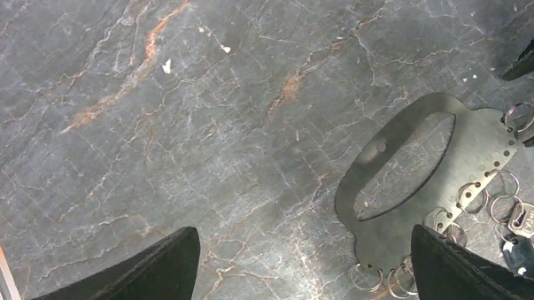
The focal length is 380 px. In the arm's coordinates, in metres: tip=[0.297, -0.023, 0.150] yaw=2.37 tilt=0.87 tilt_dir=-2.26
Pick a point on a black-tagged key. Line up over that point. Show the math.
Black-tagged key: pixel (524, 263)
Spot straight below the gripper: (321, 206)
Offset right in the image ≈ 0.149 m
Offset up in the image ≈ -0.042 m
Image right, in the arm's axes = (cos(yaw), sin(yaw)) = (cos(2.37), sin(2.37)) = (-0.717, 0.697)
Image up, in the arm's axes = (-sin(yaw), cos(yaw)) = (-0.697, -0.717)
Move = offset right × image right + offset up × image up = 0.149 × (-0.717, 0.697) + (-0.042) × (-0.697, -0.717) = (-0.078, 0.134) m
New position = tip + move = (0.297, -0.023) + (-0.078, 0.134) = (0.219, 0.111) m
Distance to move = √((-0.078)² + 0.134²) = 0.155 m
Lined up before moving (within 0.02 m)? 0.155 ≥ 0.02, so no
